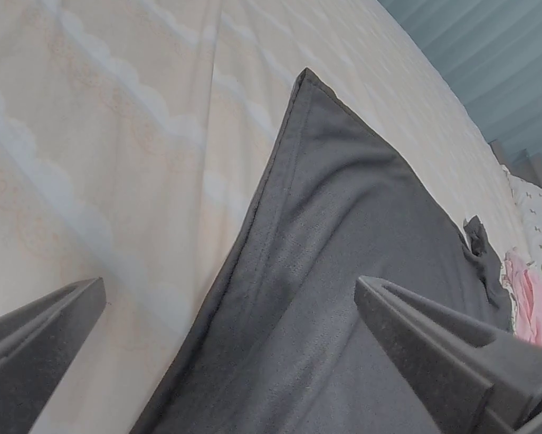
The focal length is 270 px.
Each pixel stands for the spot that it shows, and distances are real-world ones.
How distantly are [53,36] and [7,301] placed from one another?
0.496 feet

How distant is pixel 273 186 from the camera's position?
18.3 cm

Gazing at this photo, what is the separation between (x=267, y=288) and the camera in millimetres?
157

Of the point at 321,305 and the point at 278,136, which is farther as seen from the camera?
the point at 278,136

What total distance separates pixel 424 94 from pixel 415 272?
0.528m

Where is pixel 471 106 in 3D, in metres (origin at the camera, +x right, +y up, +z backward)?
(1.181, 0.557, -1.333)

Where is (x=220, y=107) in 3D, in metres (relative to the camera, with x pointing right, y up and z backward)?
(-0.034, 0.075, -0.177)

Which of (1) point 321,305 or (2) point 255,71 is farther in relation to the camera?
(2) point 255,71

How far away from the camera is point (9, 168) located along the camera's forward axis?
3.48 inches

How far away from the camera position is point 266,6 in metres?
0.271

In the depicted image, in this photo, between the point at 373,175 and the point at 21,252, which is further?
the point at 373,175

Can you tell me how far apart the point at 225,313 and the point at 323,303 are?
0.073 meters

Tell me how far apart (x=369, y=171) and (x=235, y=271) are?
182 millimetres

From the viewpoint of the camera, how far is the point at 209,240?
0.147 metres

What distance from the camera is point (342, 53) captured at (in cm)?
34.9

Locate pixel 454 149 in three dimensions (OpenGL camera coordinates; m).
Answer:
(0.443, 0.138, -0.590)

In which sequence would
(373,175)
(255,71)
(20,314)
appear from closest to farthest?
1. (20,314)
2. (255,71)
3. (373,175)

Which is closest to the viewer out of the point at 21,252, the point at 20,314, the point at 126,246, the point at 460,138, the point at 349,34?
the point at 20,314

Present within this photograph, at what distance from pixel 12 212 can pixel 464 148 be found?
35.96 inches

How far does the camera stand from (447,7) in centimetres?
98.9

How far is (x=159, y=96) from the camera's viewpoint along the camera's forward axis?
149mm

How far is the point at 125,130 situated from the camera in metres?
0.131

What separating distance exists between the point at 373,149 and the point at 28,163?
293 millimetres
